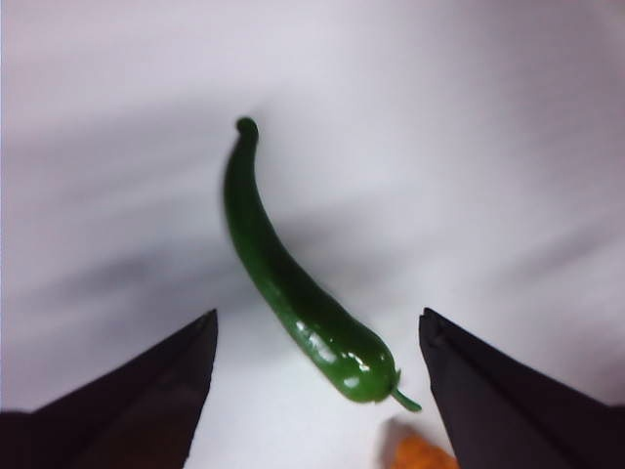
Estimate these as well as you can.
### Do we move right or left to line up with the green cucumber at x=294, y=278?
left

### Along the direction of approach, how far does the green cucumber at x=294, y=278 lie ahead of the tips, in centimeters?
8

